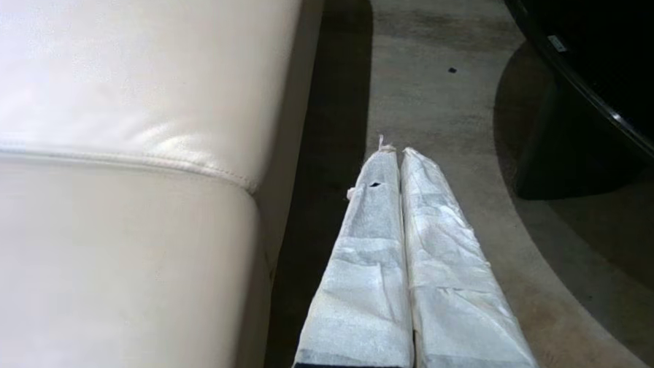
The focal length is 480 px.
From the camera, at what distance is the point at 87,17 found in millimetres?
479

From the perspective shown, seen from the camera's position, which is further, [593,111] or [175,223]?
[593,111]

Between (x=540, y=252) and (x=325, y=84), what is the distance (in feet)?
1.837

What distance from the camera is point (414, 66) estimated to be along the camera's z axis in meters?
1.092

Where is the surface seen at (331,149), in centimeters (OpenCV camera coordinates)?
(1.0, -6.8, 94.6)

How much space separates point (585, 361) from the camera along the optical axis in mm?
729

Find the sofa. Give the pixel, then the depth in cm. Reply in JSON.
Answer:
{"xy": [68, 139], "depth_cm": 40.5}

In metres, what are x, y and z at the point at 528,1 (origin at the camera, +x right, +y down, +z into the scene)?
(0.231, -0.209, 0.531)

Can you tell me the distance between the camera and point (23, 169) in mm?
389

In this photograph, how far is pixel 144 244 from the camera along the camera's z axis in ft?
1.143

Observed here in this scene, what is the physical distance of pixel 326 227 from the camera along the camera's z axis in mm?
845

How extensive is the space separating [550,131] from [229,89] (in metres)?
0.515

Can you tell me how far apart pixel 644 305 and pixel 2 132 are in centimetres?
93.7

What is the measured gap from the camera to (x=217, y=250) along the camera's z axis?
355 millimetres

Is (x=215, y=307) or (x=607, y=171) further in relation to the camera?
(x=607, y=171)

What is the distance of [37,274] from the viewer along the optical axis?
1.084 feet

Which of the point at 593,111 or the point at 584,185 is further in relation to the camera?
the point at 584,185

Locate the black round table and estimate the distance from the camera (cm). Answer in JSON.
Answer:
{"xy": [615, 66], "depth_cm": 47.9}

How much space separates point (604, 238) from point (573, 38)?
506 millimetres
